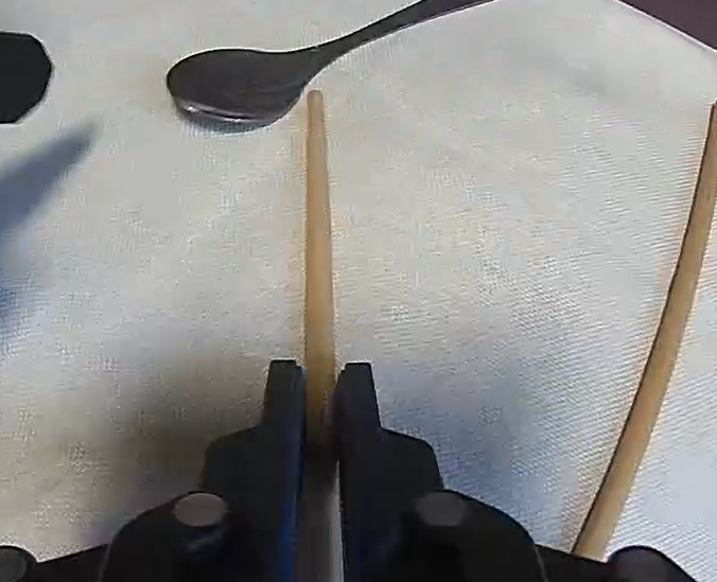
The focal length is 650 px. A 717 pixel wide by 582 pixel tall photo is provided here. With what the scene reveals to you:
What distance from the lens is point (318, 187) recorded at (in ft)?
0.497

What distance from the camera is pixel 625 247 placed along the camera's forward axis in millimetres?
153

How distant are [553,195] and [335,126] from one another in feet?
0.188

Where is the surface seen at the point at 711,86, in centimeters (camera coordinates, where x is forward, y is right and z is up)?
(18.3, 11.6, 6.3)

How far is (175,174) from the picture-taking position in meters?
0.148

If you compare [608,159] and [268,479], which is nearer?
[268,479]

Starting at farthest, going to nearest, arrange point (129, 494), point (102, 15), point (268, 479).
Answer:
point (102, 15)
point (129, 494)
point (268, 479)

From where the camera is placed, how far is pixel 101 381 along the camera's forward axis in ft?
0.411

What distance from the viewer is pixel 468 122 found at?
0.541 feet

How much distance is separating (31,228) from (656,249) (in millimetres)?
152

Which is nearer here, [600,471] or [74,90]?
[600,471]

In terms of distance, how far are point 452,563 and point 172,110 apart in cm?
12.7

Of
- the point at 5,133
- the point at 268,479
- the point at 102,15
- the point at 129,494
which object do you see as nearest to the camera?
the point at 268,479

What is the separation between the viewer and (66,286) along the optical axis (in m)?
0.133

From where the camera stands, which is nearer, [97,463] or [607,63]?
[97,463]

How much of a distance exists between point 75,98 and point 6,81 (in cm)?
5.0

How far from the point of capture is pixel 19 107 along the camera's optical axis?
113 mm

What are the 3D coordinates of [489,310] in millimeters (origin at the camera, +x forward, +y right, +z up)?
(142, 29, -4)

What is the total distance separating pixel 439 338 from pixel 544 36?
106 millimetres

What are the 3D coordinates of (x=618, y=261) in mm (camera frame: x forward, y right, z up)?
(151, 64, 6)

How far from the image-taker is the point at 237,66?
0.538 feet

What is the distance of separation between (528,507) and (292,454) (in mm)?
55

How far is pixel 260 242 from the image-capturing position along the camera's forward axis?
14.3 cm
